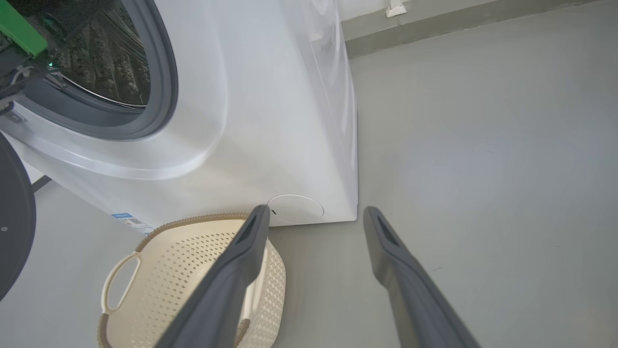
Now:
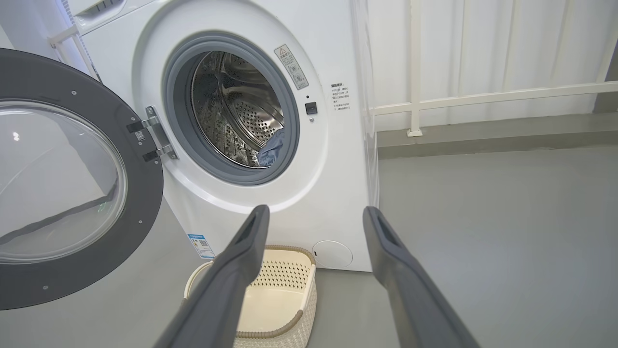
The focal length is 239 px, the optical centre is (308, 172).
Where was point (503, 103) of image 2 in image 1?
out of view
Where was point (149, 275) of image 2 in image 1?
[98, 261]
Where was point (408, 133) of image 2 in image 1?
[388, 13]
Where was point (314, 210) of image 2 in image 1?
[246, 158]
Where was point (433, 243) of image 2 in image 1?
[431, 162]
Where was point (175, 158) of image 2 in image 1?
[21, 121]
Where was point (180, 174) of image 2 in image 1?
[43, 141]
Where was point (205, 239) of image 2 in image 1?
[134, 217]
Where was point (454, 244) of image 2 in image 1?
[459, 159]
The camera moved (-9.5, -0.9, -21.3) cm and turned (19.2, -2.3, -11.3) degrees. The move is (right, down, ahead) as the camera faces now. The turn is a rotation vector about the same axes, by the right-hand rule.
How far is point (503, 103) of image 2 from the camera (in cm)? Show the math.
In image 1: out of view, so can't triangulate
Depth ~ 111.0 cm
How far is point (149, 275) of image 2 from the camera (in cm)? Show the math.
In image 1: (98, 261)
Lens distortion: too large to triangulate
Depth ~ 79.5 cm
